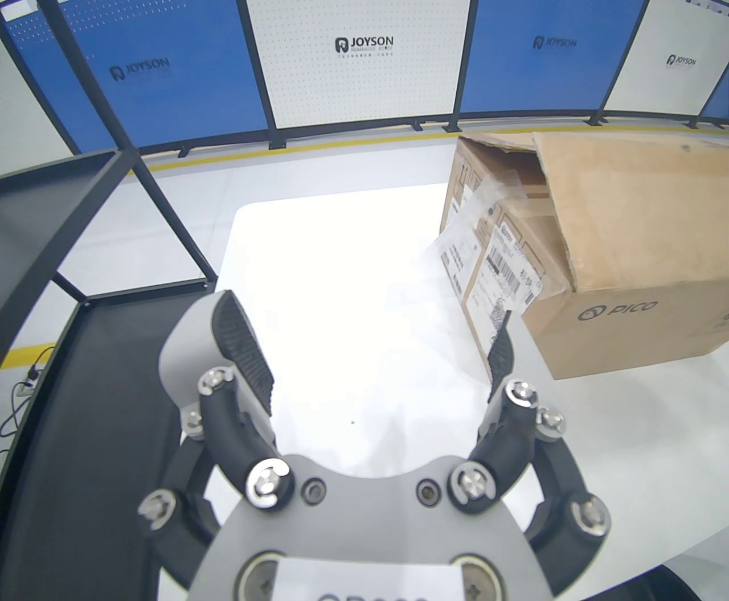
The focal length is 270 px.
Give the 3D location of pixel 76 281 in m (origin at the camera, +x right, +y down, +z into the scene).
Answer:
(-1.419, -0.092, 1.216)

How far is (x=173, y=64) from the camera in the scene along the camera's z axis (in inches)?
64.98

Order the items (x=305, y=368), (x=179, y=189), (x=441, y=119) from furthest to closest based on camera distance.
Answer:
(x=441, y=119)
(x=179, y=189)
(x=305, y=368)

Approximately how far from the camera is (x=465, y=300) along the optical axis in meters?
0.337

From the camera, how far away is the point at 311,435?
0.865 ft

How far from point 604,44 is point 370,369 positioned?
338.6cm

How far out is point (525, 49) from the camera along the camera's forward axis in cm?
196.1

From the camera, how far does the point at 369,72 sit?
1.943 meters

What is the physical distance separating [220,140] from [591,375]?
2.665 meters

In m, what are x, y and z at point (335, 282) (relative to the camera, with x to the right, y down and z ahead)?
(-0.050, -0.027, 0.390)

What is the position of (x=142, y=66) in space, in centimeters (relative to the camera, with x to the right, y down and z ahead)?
(-150.6, -153.9, 161.8)

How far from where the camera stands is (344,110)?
2.112m

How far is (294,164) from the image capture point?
199.2 cm

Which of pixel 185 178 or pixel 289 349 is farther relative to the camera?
pixel 185 178

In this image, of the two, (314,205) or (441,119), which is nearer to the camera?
(314,205)

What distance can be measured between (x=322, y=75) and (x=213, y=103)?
818 millimetres

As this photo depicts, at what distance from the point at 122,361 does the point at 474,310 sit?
742 mm

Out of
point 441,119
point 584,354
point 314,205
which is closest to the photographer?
point 584,354

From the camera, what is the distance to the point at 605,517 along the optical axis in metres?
0.058

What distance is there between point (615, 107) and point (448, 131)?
1.751m

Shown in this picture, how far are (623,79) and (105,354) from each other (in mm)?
3986

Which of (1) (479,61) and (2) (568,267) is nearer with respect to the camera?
(2) (568,267)

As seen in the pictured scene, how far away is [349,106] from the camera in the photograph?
210.2cm
